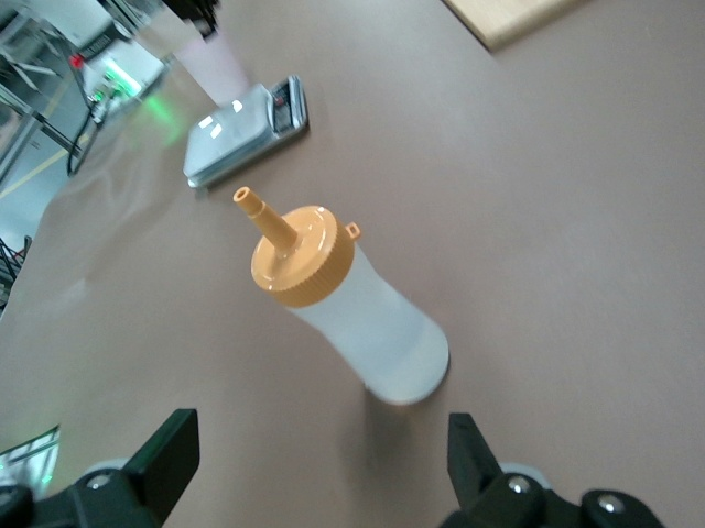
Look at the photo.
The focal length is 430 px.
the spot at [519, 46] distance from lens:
47.2 cm
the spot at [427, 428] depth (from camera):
29.0 cm
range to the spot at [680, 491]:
21.4 cm
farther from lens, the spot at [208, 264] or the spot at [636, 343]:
The spot at [208, 264]
